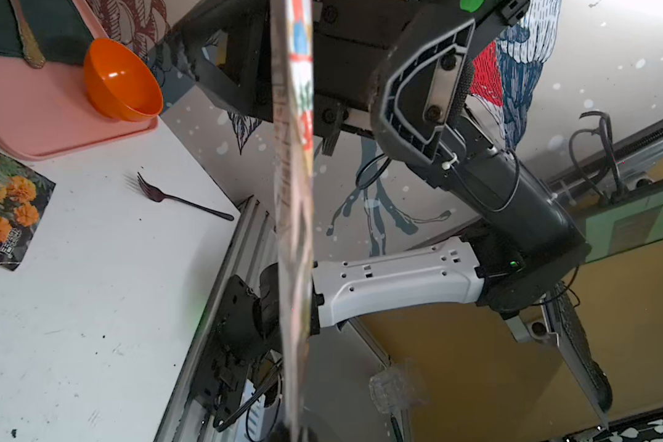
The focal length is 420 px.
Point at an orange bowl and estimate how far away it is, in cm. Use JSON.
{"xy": [129, 77], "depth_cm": 57.9}
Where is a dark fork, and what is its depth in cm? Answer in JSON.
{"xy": [149, 190], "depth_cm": 57.2}
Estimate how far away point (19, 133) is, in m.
0.44
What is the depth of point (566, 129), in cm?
69.2
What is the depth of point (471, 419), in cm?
109.1
